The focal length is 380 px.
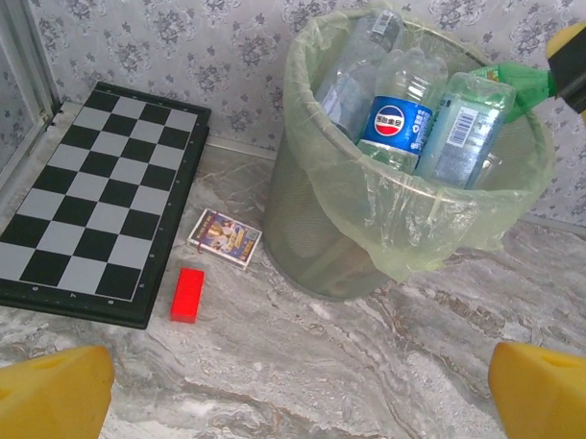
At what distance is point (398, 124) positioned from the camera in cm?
33.5

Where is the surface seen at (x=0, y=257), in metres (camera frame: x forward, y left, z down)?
(0.412, 0.323, 0.042)

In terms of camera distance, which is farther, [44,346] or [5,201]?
[5,201]

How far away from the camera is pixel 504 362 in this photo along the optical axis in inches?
3.39

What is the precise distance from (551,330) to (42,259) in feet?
2.42

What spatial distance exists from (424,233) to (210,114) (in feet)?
1.50

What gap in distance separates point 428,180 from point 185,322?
327 mm

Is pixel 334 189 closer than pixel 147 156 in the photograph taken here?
Yes

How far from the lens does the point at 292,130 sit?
0.34 meters

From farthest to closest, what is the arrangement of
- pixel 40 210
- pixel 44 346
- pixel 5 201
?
1. pixel 5 201
2. pixel 40 210
3. pixel 44 346

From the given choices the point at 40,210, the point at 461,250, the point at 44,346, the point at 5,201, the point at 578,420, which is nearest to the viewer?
the point at 578,420

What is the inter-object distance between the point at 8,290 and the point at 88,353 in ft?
1.33

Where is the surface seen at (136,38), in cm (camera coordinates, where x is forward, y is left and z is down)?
(52.8, 21.9, -25.3)

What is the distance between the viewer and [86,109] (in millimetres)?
557

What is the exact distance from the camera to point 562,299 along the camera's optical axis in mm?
644

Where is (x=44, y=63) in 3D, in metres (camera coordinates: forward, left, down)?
(0.566, 0.374, -0.235)

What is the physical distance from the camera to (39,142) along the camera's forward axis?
1.904 ft

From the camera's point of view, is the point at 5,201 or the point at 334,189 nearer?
the point at 334,189

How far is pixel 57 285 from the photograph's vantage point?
1.349 ft

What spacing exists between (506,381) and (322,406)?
0.41 metres

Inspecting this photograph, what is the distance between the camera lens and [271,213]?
48.8 cm

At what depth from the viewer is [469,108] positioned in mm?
332

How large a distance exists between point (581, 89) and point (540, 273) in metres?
0.48
